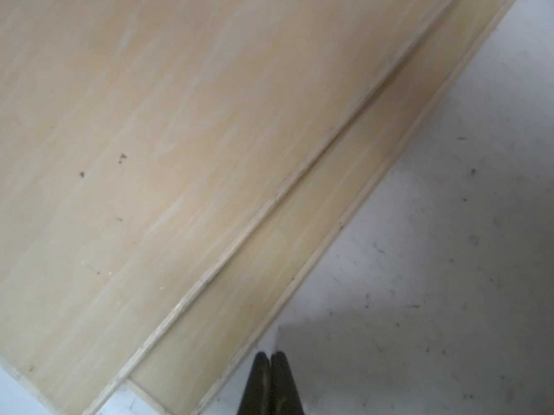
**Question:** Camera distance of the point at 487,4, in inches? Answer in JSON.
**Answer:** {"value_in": 4.2}

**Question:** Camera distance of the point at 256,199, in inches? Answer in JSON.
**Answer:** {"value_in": 3.8}

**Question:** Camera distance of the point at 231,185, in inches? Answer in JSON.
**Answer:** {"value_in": 3.7}

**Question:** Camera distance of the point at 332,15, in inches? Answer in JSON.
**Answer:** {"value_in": 3.8}

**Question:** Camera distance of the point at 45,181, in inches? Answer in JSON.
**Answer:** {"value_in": 3.5}

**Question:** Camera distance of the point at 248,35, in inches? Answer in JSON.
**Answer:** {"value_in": 3.7}

